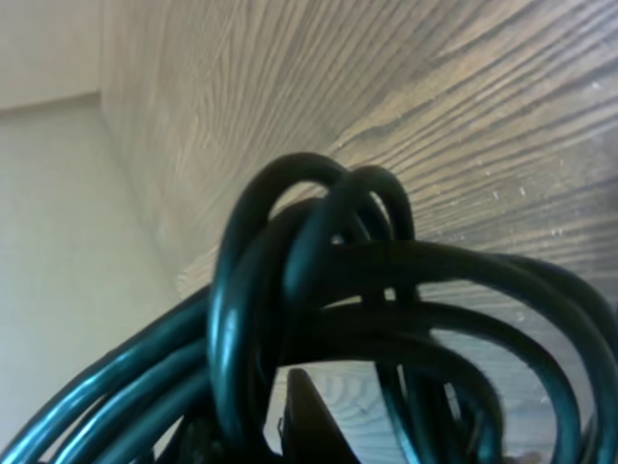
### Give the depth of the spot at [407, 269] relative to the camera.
9.5 centimetres

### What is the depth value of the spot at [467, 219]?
22.3 centimetres

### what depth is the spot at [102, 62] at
74.5 centimetres

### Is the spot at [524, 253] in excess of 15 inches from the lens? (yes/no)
no

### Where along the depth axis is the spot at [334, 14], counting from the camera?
24.5 centimetres

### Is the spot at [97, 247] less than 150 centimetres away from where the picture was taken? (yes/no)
yes

